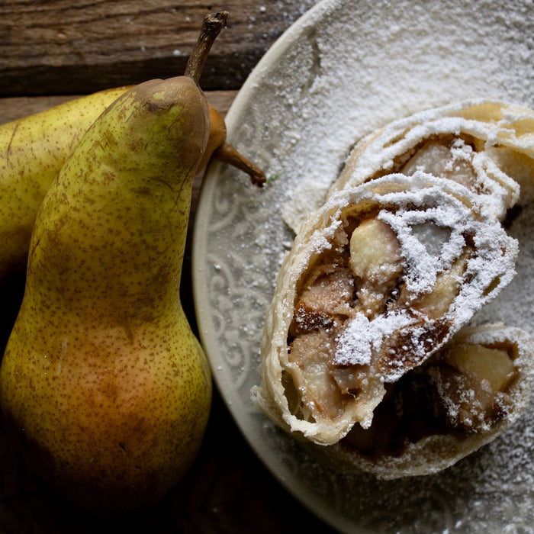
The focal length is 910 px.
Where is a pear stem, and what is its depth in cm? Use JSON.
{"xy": [204, 43], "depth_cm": 30.3}
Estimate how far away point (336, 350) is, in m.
0.292
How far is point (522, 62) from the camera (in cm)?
34.5
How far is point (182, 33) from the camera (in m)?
0.366
